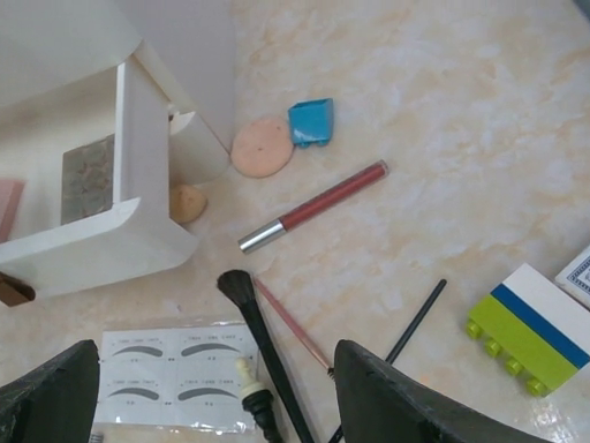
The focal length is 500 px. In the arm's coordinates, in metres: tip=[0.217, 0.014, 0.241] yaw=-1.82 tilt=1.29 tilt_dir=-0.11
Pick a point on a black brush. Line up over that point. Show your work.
Black brush: at (234, 283)
Where the gripper would land: (360, 427)
Offset right in the image ≈ -0.088 m
Offset up in the image ≈ 0.116 m
Image right, in the arm's axes = (cos(yaw), sin(yaw)) = (cos(-1.82), sin(-1.82)) = (-0.247, -0.969)
Image up, in the arm's axes = (-sin(yaw), cos(yaw)) = (0.969, -0.247)
Move = offset right × image right + offset up × image up = -0.088 × (-0.247, -0.969) + 0.116 × (0.969, -0.247) = (0.134, 0.057) m
New position = tip + move = (0.217, 0.014) + (0.134, 0.057) = (0.351, 0.071) m
Length of the move = √(0.134² + 0.057²) = 0.146 m
Lined up already (within 0.02 m)? 0.146 ≥ 0.02, so no
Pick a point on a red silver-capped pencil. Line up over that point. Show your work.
Red silver-capped pencil: at (274, 230)
Where the gripper would land: (360, 427)
Offset right in the image ≈ -0.052 m
Offset up in the image ≈ 0.157 m
Image right, in the arm's axes = (cos(yaw), sin(yaw)) = (cos(-1.82), sin(-1.82)) = (-0.247, -0.969)
Image up, in the arm's axes = (-sin(yaw), cos(yaw)) = (0.969, -0.247)
Move = offset right × image right + offset up × image up = -0.052 × (-0.247, -0.969) + 0.157 × (0.969, -0.247) = (0.165, 0.012) m
New position = tip + move = (0.217, 0.014) + (0.165, 0.012) = (0.382, 0.026) m
Length of the move = √(0.165² + 0.012²) = 0.165 m
Lined up already (within 0.02 m)? 0.165 ≥ 0.02, so no
